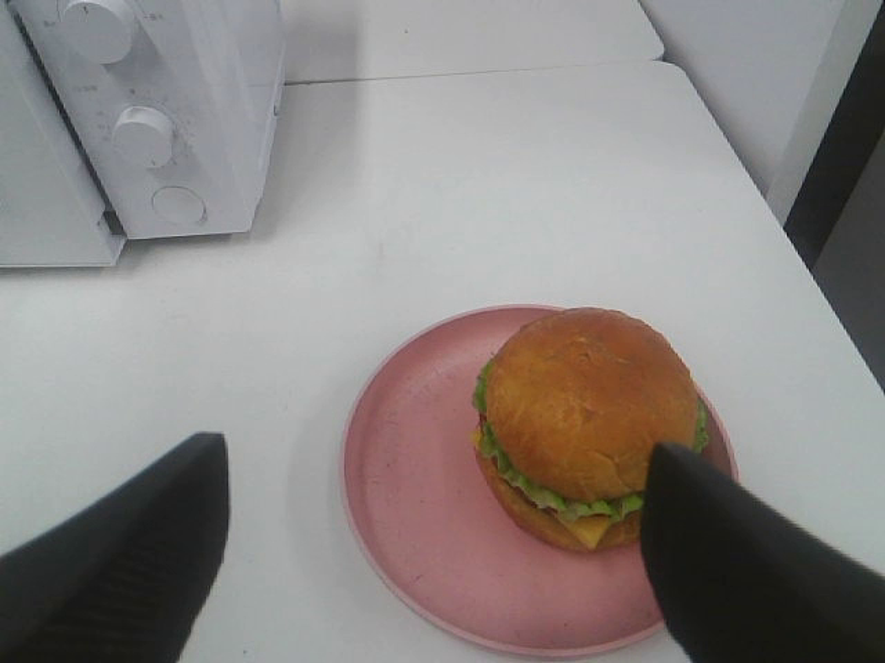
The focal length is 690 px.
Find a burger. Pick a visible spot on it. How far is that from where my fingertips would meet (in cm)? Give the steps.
Where the fingertips would meet: at (444, 485), depth ~ 12.0 cm
Burger: at (575, 399), depth ~ 31.3 cm
Ahead = object depth - fingertip depth = 31.3 - 12.0 = 19.3 cm
Right of the fingertips ~ 6.0 cm
Down from the fingertips ~ 1.1 cm
Distance = sqrt(ahead**2 + right**2 + down**2) = sqrt(19.3**2 + 6.0**2 + 1.1**2) = 20.2 cm
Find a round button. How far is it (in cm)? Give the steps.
Position in the image: (100, 28)
Edge pixels: (61, 31), (136, 31)
Size in the image = 136 - 61 = 75 px
True size ~ 4.0 cm
Depth = focal length * true size / size in the image = 690 * 4.0 / 75 = 36.8 cm
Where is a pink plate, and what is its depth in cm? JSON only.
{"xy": [432, 528], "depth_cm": 37.2}
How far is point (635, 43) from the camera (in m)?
0.731
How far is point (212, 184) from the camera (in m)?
0.489
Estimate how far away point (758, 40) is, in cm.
58.4
